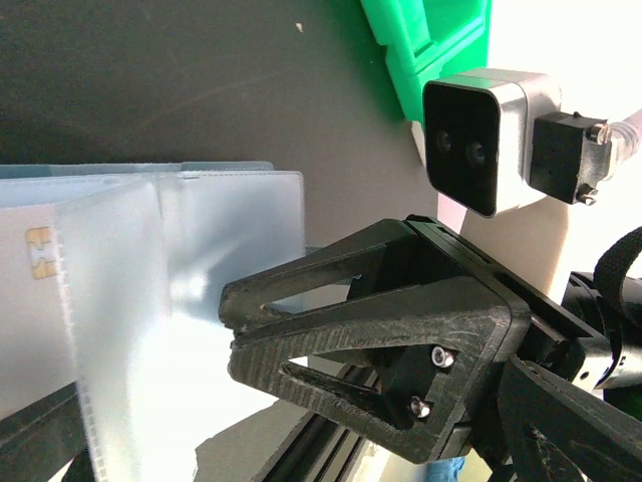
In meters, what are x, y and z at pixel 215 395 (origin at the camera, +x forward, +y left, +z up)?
(0.150, 0.041, -0.058)

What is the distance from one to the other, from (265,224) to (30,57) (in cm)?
8.7

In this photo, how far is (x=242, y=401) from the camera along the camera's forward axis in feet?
0.542

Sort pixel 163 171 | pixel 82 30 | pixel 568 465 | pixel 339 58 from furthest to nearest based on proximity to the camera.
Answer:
pixel 339 58 → pixel 163 171 → pixel 82 30 → pixel 568 465

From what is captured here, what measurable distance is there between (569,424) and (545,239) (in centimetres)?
7.8

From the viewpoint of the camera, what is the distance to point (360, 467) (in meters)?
0.345

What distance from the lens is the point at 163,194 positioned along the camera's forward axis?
0.392ft

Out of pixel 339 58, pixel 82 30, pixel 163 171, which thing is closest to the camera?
pixel 82 30

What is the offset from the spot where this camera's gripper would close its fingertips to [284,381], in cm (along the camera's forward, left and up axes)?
(2.5, 1.2, -0.9)

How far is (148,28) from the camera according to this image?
12.0cm

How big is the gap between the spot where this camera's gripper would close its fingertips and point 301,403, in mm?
34

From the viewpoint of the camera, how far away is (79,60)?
0.102 metres

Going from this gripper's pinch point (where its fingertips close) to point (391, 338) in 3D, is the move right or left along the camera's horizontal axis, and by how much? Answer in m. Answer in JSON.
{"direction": "right", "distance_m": 0.020}

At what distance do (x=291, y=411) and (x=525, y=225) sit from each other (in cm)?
16.2

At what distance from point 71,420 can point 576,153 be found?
0.134 metres

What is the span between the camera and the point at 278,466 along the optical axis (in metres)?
0.221

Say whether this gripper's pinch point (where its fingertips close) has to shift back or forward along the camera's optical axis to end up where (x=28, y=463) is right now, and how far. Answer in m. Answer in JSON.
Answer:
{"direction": "back", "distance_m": 0.037}

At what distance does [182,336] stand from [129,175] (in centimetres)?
5.6

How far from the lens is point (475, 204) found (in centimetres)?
13.6

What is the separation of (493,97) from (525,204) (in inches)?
1.43

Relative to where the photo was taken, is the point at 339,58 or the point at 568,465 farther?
the point at 339,58

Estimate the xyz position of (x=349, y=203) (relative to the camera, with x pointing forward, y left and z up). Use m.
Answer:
(0.287, -0.020, 0.030)

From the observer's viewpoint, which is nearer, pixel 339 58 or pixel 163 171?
pixel 163 171

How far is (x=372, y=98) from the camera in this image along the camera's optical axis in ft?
1.040

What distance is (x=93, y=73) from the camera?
0.106m

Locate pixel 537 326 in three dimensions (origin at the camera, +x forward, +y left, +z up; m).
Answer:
(0.120, -0.066, -0.025)

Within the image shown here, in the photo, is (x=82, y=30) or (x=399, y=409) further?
(x=399, y=409)
